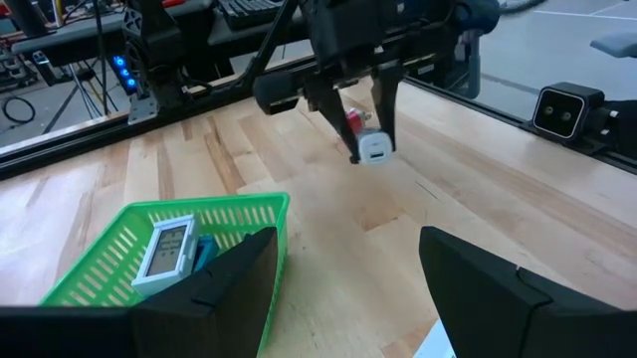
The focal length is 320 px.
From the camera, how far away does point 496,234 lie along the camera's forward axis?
0.253 metres

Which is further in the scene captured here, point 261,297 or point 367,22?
point 367,22

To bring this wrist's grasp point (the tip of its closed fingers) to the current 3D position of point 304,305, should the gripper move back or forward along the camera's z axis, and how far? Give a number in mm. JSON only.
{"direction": "forward", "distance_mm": 123}

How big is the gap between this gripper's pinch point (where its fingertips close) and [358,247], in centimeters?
16.3

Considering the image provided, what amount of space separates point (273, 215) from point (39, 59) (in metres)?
0.899

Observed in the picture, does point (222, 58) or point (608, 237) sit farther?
point (222, 58)

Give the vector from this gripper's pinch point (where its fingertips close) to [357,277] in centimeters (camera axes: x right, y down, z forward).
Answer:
(1.7, 5.4, 13.5)

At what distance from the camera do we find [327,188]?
33.9 cm

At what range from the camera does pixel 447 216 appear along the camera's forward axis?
0.912 feet

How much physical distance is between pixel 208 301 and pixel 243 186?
1.052 feet

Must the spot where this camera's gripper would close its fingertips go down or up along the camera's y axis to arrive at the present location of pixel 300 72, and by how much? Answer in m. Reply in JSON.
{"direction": "up", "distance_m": 0.119}

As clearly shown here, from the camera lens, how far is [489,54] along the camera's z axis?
2.480 m

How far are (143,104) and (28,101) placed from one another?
15.208 feet

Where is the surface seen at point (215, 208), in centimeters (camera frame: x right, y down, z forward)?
(-8.6, 2.1, 26.3)

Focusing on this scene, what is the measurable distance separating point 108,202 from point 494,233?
0.425m

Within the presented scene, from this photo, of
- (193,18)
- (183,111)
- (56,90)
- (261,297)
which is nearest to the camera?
(261,297)

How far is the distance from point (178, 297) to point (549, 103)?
0.377 m

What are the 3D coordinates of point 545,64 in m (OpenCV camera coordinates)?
(1.525, -0.802, 2.167)

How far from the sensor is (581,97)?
0.291 m

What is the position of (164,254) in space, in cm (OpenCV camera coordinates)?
(-11.5, 5.3, 23.6)

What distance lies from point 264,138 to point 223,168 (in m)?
0.077

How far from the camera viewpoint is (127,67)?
53.2cm

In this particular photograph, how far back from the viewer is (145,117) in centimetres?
55.0

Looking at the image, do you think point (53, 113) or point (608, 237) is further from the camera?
point (53, 113)

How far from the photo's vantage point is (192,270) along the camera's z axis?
0.239 m

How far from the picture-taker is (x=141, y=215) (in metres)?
0.277

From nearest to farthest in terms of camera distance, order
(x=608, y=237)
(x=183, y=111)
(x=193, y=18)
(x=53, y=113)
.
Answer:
(x=608, y=237), (x=183, y=111), (x=193, y=18), (x=53, y=113)
